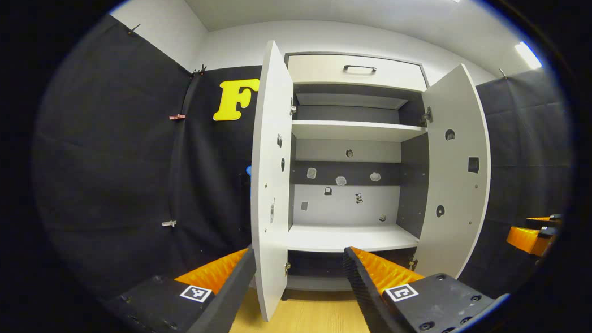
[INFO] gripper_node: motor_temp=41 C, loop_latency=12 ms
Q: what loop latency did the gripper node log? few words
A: 12 ms
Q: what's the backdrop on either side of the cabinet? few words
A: Black fabric curtains
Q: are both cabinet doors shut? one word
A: No
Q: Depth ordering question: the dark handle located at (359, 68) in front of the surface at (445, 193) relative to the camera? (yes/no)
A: No
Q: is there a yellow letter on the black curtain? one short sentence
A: Yes, a yellow letter F is on the black curtain.
